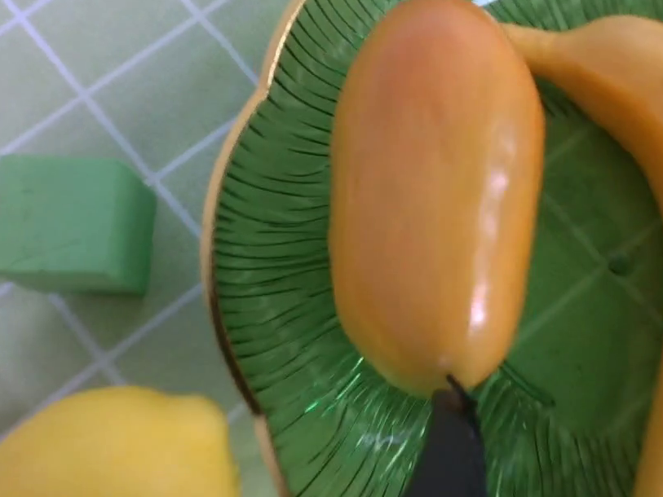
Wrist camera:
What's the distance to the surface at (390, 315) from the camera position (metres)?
0.169m
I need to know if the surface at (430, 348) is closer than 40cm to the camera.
yes
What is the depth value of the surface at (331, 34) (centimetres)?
22.7cm
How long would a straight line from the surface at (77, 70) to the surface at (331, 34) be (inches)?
4.2in
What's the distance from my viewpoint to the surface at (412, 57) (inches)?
7.2in
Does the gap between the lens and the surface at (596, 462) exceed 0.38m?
no
